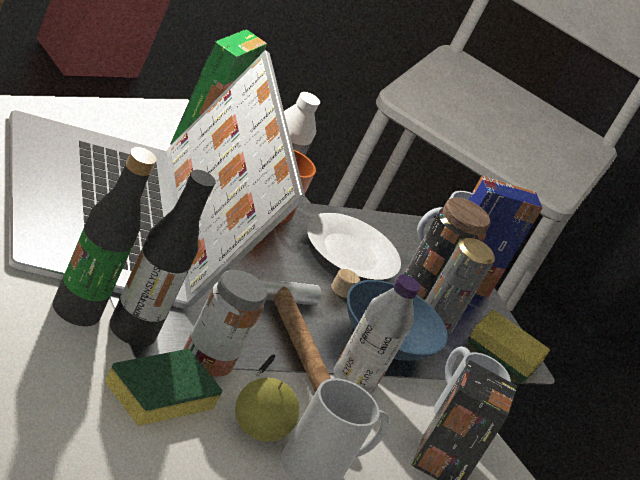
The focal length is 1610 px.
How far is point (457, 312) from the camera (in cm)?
216.5
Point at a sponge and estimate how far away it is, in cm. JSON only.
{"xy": [163, 386], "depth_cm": 181.0}
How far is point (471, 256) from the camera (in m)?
2.116
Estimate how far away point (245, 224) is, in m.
1.972
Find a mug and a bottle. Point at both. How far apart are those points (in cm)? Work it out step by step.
Mug: pixel (333, 432), depth ≈ 177.6 cm
Bottle: pixel (162, 266), depth ≈ 183.0 cm
Offset in the image plane ≈ 26.7 cm
Depth offset = 183.0 - 177.6 = 5.4 cm
Distance = √(offset in the image plane² + depth offset²) = √(26.7² + 5.4²) = 27.2 cm
